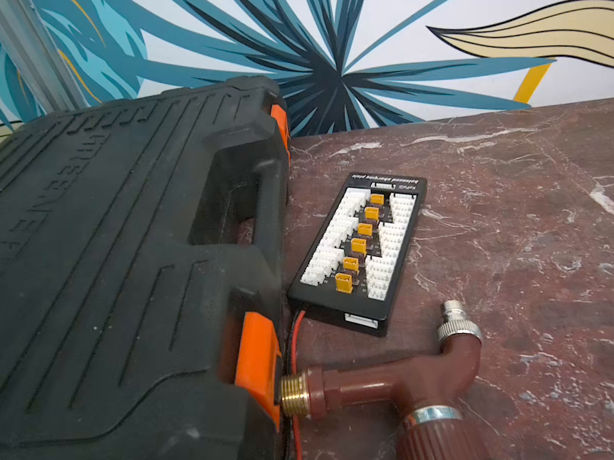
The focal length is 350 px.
Which side edge, left or right, could the brown nozzle reach only after the longer sideways trip?

left

Measuring sideways from the brown nozzle, which edge of the frame, left or right, could a ruler reach in the shortest distance?

right

